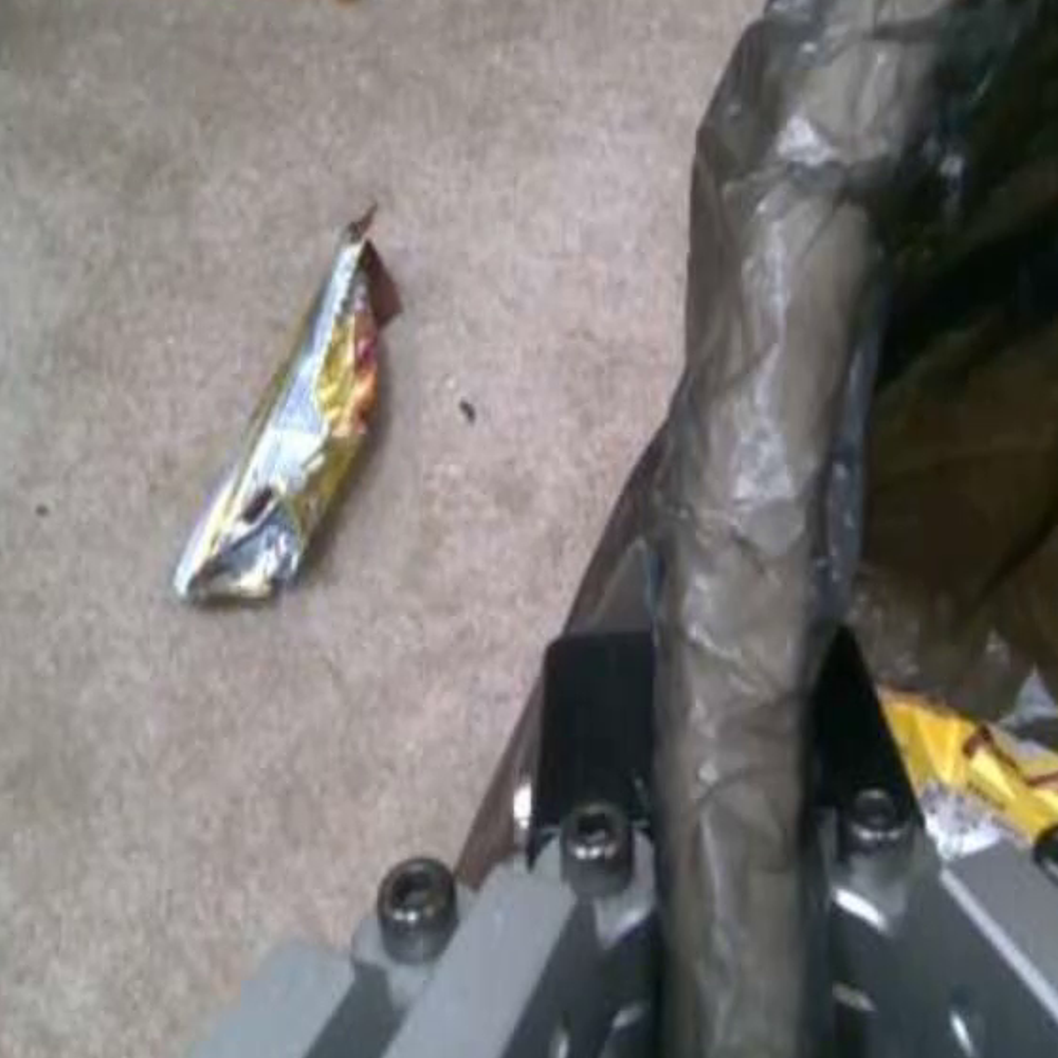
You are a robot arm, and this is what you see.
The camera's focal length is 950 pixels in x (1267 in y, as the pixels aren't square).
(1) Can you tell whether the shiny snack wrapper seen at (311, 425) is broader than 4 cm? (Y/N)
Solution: Y
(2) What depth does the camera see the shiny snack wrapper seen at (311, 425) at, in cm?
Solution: Looks like 47 cm.
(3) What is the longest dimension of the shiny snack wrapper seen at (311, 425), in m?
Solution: It's 0.19 m long.
